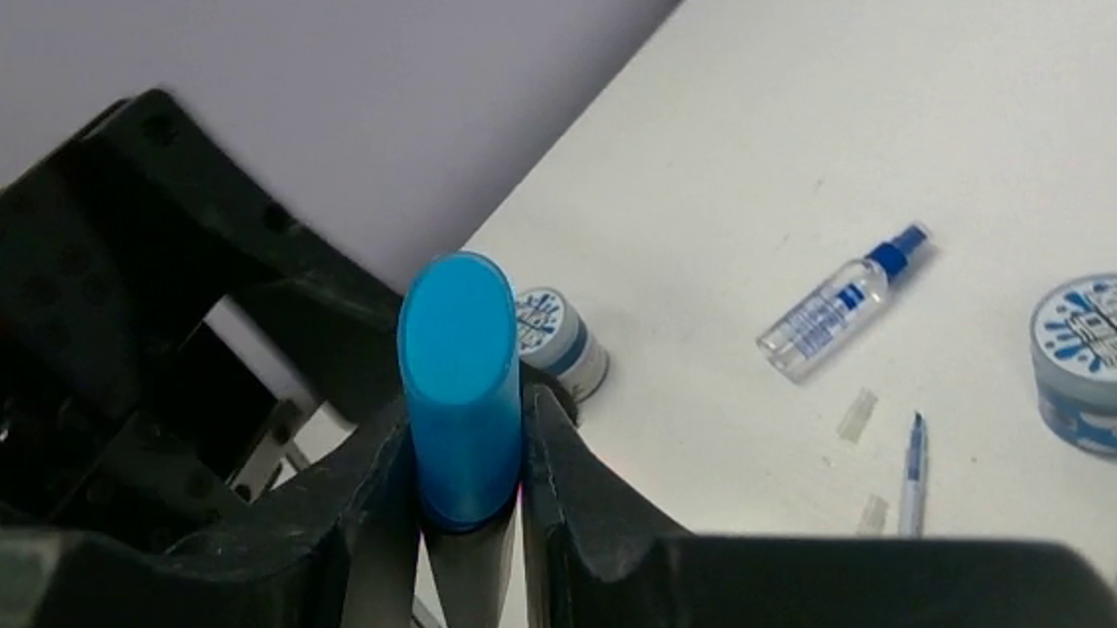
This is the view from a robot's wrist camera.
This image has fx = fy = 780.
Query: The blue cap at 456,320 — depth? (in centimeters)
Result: 9.9
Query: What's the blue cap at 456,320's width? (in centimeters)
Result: 1.4
